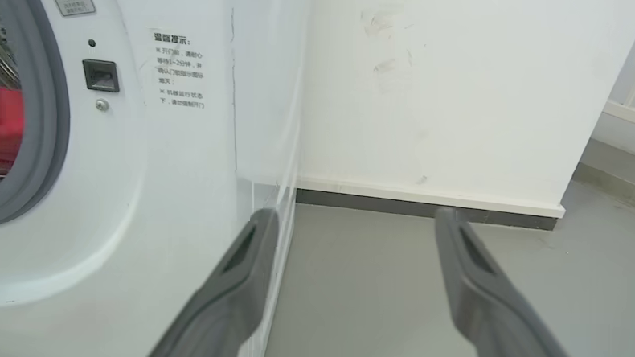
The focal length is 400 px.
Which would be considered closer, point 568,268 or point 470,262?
point 470,262

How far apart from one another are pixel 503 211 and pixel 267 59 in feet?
2.72

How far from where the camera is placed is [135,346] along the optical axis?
1.416 feet

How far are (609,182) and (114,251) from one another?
1.45 m

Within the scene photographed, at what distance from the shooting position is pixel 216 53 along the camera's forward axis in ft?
0.88

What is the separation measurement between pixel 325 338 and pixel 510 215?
2.015 ft

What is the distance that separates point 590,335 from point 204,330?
878 mm

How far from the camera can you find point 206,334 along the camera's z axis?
76mm

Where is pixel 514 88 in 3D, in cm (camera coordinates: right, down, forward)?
(44.1, -20.3, 86.6)

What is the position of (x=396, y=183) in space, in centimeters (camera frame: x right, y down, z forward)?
(20.1, 1.2, 99.5)

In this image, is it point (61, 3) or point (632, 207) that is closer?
point (61, 3)

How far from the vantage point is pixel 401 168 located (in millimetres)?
974

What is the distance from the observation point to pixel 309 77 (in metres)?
0.90

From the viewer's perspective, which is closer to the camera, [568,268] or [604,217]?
[568,268]

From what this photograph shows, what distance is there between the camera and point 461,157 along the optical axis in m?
0.95

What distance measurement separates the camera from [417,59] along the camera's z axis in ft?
2.81

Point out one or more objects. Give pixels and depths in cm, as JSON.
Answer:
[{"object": "white wall", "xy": [482, 34], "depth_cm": 82.0}]

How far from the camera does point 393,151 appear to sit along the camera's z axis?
0.96m
